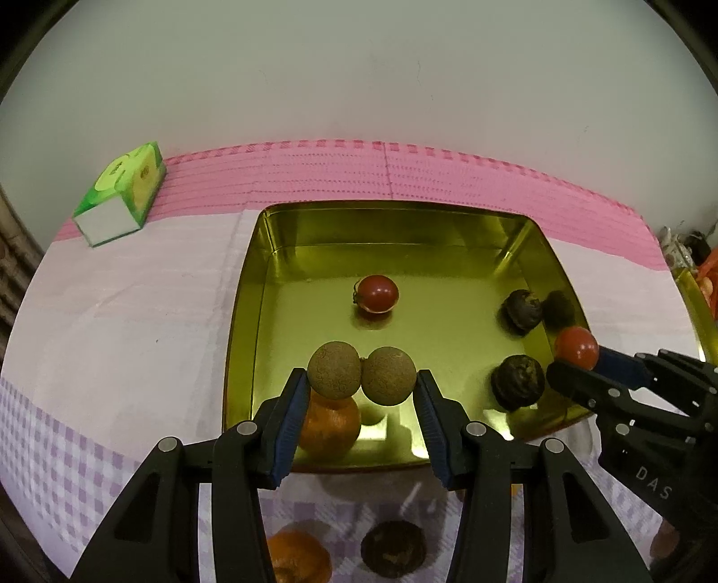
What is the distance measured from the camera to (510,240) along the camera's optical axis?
23.0cm

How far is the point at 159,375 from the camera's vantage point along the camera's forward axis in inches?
6.44

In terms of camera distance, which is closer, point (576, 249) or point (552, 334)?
point (552, 334)

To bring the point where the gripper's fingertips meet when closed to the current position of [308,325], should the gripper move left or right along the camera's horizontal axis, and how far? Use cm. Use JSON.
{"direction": "left", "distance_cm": 3.8}

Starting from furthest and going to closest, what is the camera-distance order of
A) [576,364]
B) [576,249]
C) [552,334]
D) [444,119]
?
[444,119] > [576,249] > [552,334] > [576,364]

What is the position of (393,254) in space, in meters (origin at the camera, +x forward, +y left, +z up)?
(0.235, -0.028, 0.043)

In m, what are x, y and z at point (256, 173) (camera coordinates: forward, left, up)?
(0.293, 0.127, 0.159)

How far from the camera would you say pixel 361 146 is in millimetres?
330

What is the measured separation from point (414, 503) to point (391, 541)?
0.03 m

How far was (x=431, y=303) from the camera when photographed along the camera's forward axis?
0.21m

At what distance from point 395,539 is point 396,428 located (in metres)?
0.07

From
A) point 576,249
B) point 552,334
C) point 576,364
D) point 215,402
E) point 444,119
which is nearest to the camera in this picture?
point 576,364

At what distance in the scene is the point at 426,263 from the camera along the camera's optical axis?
233 mm

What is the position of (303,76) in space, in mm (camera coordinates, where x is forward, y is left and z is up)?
(258, 73, 291)

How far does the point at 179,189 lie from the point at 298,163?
16.1 cm

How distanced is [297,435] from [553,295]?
21.3 cm

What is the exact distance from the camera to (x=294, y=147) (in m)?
0.32

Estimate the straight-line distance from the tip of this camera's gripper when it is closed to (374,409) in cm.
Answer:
5.0

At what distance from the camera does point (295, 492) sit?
0.14 metres

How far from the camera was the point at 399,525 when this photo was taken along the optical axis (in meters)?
0.12

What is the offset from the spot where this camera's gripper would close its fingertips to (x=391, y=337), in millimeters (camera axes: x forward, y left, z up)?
(64, -21, 12)

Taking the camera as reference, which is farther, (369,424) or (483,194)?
(483,194)

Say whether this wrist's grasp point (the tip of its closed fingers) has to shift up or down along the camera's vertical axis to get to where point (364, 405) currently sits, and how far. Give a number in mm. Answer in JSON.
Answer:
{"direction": "down", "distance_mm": 30}

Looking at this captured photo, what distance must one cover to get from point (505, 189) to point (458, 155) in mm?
85

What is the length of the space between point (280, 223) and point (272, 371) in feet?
0.37

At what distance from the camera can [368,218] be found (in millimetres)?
212

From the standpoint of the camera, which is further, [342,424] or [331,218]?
[331,218]
